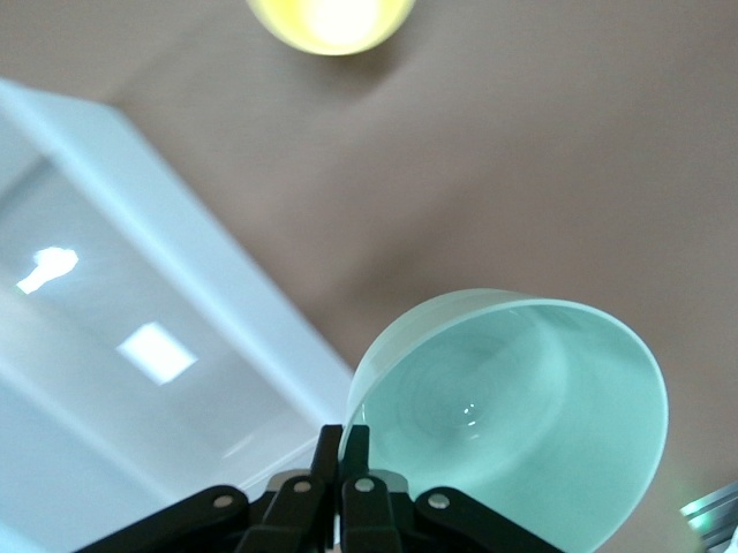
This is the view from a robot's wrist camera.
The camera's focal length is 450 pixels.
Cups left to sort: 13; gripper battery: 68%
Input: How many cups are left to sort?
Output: There are 13 cups left to sort.
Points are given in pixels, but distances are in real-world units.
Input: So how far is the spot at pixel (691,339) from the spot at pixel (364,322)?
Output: 272 mm
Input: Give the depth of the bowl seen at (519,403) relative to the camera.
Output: 217 mm
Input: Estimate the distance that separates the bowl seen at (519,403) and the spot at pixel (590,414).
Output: 34 mm
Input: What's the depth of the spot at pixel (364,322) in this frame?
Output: 350 mm
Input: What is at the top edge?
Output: A round yellow cup or bowl
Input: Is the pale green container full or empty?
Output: Empty
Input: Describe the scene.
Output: A black gripper is pinching the rim of a pale green, cup-like container over a plain brownish-grey surface. A shiny bluish-white object with a straight raised edge fills the left side, with bright reflections in it. Part of a round yellow object shows at the top, and something metallic pokes in at the lower right.
